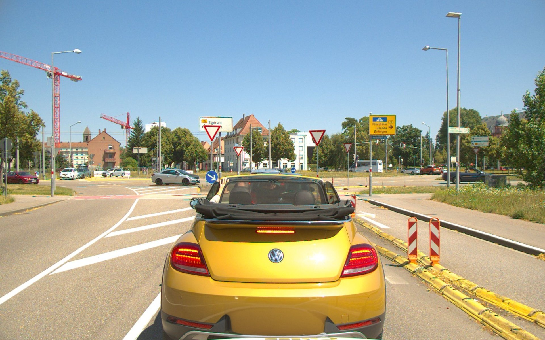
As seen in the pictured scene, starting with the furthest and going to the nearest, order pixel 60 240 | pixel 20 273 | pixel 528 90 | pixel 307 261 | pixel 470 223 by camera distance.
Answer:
pixel 528 90 → pixel 470 223 → pixel 60 240 → pixel 20 273 → pixel 307 261

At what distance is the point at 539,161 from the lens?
2446 cm

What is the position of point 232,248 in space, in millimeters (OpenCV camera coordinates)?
(-321, 569, 3346)

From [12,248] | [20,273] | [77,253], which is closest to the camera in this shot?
[20,273]

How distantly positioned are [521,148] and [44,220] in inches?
859

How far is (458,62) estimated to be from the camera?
20.9 metres

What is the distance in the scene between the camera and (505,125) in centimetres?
2520

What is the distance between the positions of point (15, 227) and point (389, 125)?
19145mm

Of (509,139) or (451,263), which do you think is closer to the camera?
(451,263)

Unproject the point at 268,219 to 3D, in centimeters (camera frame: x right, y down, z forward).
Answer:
(-7, 40, 365)

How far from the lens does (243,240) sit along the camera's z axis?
11.1 ft

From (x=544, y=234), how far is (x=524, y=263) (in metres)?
2.86

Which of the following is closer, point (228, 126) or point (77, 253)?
point (77, 253)

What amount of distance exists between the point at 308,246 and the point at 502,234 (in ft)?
27.6

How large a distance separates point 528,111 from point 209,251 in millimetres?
24990

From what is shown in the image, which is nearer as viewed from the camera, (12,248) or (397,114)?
(12,248)

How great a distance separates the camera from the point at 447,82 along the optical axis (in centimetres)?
3293

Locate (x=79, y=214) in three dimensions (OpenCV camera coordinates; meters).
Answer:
(-7.15, 1.64, 16.57)

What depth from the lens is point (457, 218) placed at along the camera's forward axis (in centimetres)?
1337

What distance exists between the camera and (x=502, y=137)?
24680mm

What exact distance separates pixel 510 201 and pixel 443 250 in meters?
8.29

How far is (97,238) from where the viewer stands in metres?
10.2

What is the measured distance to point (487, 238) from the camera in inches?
410
